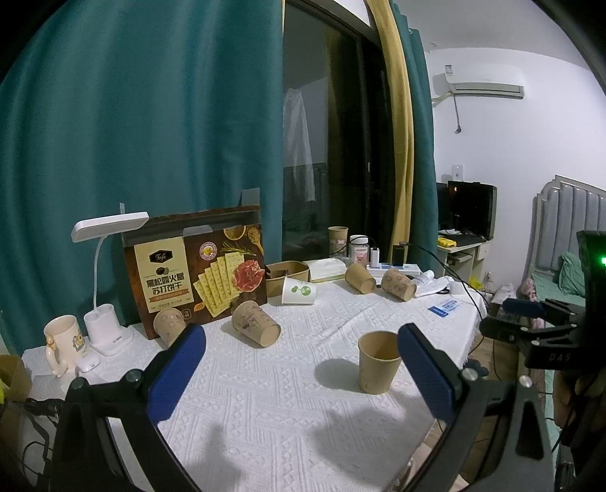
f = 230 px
Give a pixel on a white tablecloth, and its distance along the optical axis in millimetres. Answer: (264, 397), 328 mm
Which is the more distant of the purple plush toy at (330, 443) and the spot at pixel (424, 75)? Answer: no purple plush toy visible
